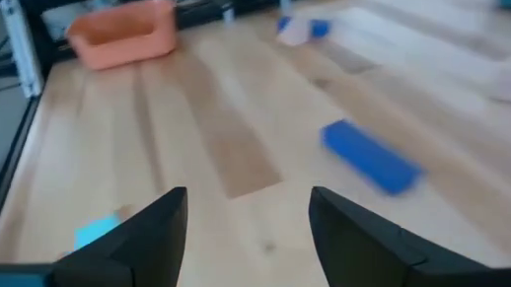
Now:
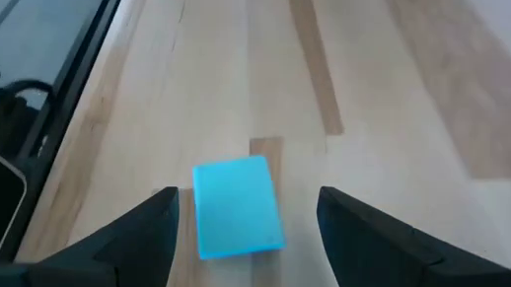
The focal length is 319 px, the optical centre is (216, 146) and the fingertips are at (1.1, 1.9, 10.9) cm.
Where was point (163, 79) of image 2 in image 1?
[61, 184]
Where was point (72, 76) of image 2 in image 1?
out of view
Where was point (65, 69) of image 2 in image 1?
out of view
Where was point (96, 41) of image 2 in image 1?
[10, 169]
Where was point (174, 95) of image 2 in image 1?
[69, 193]
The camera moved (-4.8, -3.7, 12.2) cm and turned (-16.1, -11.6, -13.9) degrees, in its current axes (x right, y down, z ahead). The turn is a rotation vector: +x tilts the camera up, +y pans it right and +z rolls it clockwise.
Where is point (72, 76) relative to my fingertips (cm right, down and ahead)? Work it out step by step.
Match in image 1: out of view, so can't triangulate
Estimated depth ~ 22.7 cm
Right of the camera = (x - centre x) * depth / focal length = (72 - 216) * 22.7 / 319 = -10.2 cm
Down from the camera = (y - centre y) * depth / focal length = (76 - 146) * 22.7 / 319 = -5.0 cm
Offset = (right, down, depth) - fingertips = (-10.2, -5.0, 22.7) - (1.1, 1.9, 10.9) = (-11.3, -6.9, 11.8) cm
Between the fingers? no
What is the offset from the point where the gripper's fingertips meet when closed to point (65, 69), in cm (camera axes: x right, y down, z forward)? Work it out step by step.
Match in image 1: out of view, so can't triangulate
Estimated depth ~ 23.2 cm
Right of the camera = (x - centre x) * depth / focal length = (65 - 216) * 23.2 / 319 = -11.0 cm
Down from the camera = (y - centre y) * depth / focal length = (69 - 146) * 23.2 / 319 = -5.6 cm
Offset = (right, down, depth) - fingertips = (-11.0, -5.6, 23.2) - (1.1, 1.9, 10.9) = (-12.1, -7.5, 12.3) cm
Between the fingers? no
